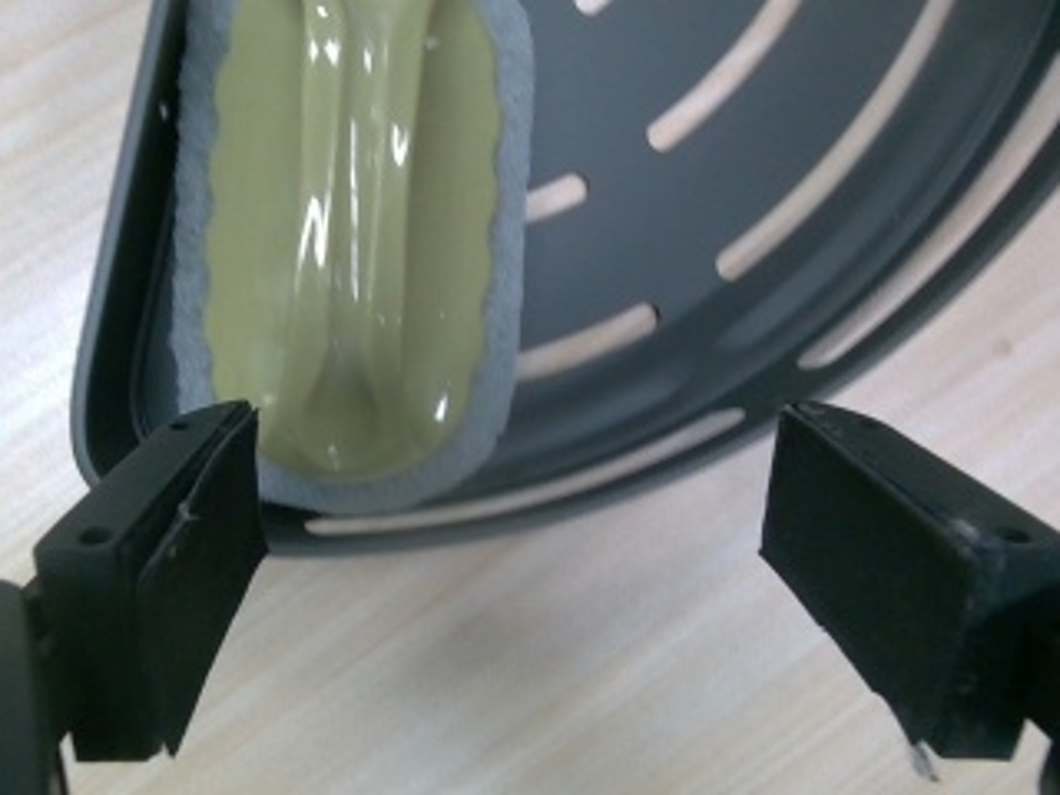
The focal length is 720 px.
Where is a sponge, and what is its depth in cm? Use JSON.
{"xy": [346, 233], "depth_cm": 14.5}
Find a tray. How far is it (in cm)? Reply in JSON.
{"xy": [806, 183], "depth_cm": 20.2}
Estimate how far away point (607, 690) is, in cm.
21.2
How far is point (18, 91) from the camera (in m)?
0.17
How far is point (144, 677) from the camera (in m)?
0.07
